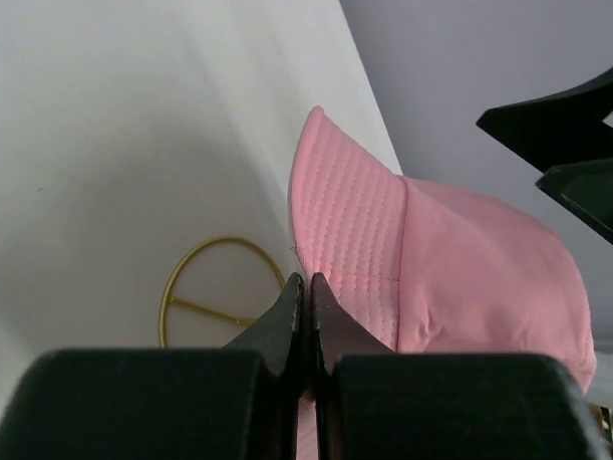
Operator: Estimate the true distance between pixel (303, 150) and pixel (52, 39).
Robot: 20.8 centimetres
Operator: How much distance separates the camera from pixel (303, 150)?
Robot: 17.0 centimetres
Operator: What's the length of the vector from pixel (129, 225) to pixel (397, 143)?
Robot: 57.8 centimetres
